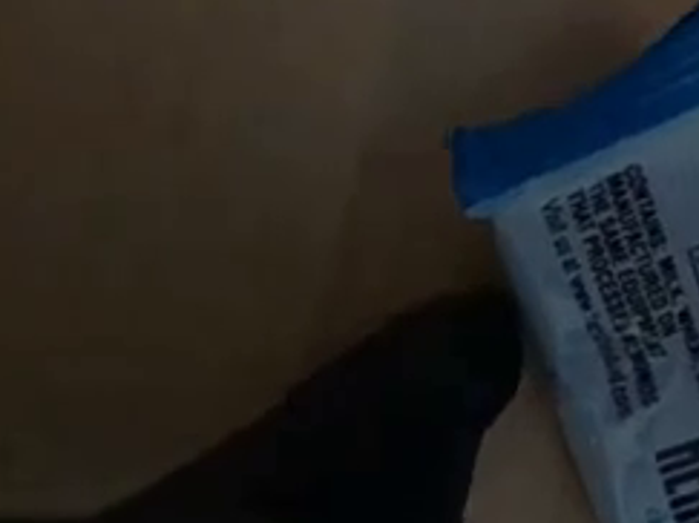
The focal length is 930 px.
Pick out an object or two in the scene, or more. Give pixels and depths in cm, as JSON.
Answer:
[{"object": "blue-and-white candy bar", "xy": [648, 360], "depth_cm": 9.2}]

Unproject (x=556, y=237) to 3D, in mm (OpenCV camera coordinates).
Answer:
(19, -2, 86)

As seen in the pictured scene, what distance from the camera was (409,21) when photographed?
0.08 metres

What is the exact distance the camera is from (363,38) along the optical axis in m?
0.08

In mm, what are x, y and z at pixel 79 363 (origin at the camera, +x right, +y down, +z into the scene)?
(-22, 8, 84)

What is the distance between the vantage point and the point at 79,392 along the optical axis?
0.279 ft

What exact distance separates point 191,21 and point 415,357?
34 millimetres

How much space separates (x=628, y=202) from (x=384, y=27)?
0.03 meters

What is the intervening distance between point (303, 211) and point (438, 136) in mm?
13

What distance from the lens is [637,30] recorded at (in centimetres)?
8.1

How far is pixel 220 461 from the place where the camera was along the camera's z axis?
70mm

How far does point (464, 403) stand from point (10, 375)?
0.04 m

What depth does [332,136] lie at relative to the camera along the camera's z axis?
0.08 metres

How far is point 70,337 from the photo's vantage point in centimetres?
8.4

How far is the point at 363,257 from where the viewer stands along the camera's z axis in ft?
0.28
